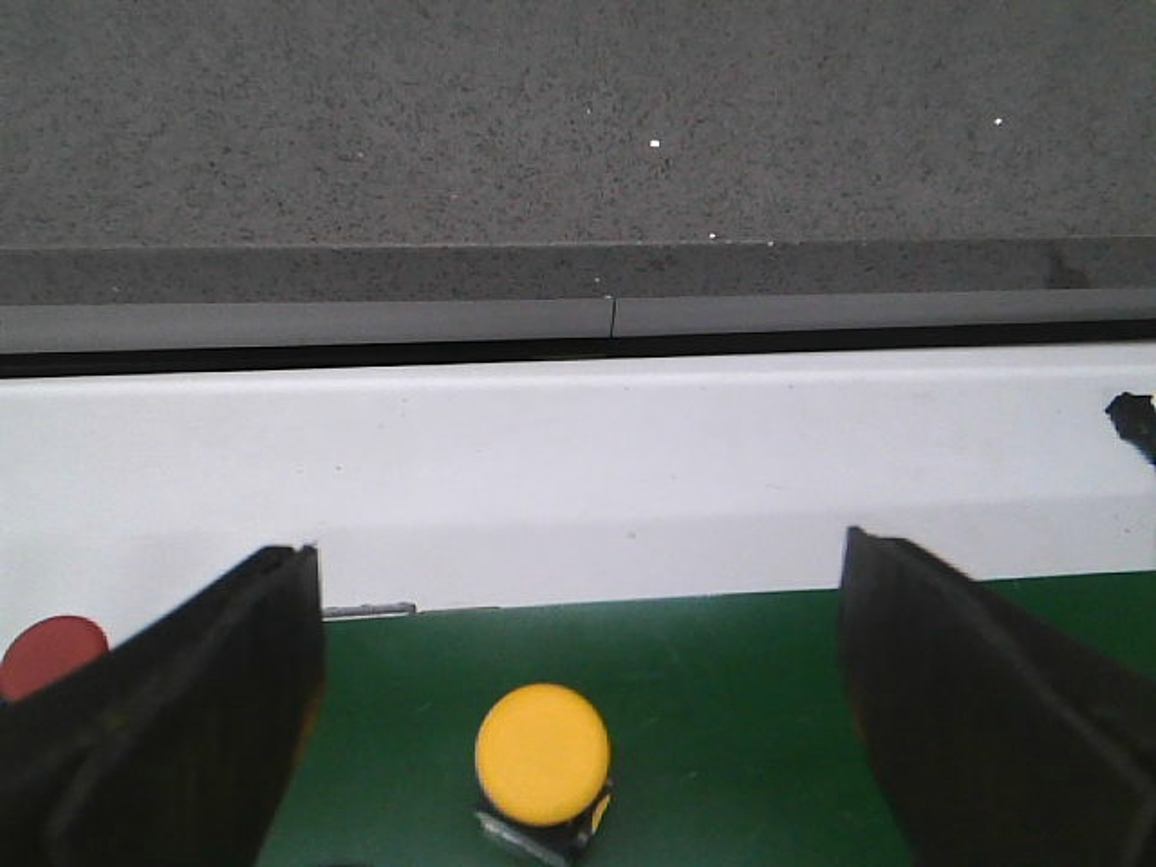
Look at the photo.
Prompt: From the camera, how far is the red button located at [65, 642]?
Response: Roughly 33.4 centimetres.

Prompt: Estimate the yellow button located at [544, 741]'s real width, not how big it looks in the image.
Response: Roughly 3.9 centimetres.

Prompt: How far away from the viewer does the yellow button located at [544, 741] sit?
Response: Roughly 26.2 centimetres.

